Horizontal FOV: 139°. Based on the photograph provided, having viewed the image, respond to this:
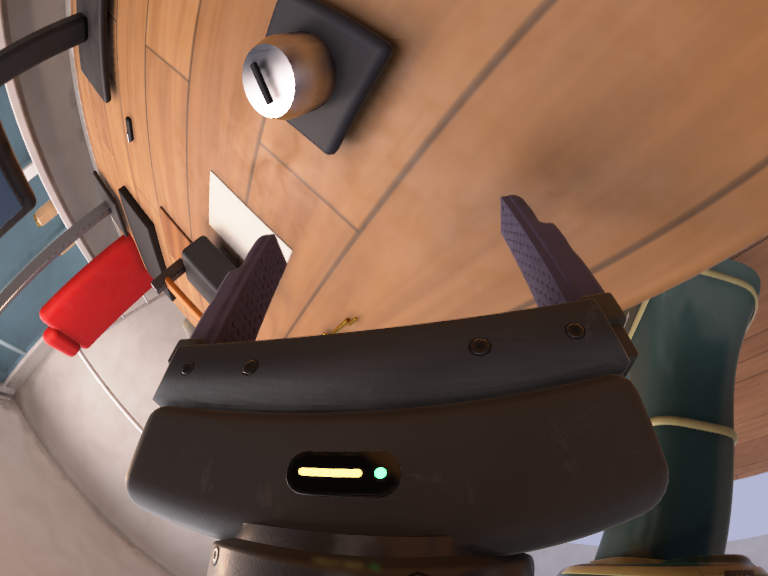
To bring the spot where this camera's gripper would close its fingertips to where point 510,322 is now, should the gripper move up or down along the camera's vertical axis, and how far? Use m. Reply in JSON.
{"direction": "down", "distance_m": 0.035}

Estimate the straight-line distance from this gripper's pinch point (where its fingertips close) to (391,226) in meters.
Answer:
0.08

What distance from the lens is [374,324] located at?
1.060ft

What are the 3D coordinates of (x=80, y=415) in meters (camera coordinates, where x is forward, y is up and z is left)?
(2.134, -1.405, 3.344)

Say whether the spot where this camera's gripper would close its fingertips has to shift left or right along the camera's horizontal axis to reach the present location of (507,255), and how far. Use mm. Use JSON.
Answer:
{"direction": "right", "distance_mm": 76}

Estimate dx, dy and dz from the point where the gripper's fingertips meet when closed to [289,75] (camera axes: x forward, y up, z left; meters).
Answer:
(-0.023, 0.077, 0.048)

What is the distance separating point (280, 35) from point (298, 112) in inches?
1.79

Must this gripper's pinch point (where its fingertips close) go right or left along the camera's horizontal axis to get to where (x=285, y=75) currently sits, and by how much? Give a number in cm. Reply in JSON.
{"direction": "left", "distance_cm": 5.0}

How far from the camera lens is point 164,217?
48.4cm

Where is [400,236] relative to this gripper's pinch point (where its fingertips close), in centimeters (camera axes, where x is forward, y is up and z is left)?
(7.6, 0.9, -1.1)

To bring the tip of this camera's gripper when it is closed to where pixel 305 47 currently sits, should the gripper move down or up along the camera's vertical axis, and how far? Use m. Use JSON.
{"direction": "up", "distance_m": 0.093}

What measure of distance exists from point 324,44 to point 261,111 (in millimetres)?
52

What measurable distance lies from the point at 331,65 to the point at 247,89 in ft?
0.17

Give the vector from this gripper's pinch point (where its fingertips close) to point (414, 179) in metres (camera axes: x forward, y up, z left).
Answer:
(0.038, 0.039, -0.018)

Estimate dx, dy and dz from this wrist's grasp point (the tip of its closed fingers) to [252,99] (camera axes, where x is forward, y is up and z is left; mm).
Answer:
(-1, 81, 77)

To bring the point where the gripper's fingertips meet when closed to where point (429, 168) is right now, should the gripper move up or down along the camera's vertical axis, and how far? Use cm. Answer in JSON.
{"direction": "up", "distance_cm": 4.3}

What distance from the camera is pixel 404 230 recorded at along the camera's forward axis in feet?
0.72

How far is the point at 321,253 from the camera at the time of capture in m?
0.29

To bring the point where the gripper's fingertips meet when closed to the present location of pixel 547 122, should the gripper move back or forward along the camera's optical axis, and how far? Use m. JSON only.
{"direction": "back", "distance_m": 0.027}

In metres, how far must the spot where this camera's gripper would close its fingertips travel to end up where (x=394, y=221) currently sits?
0.07
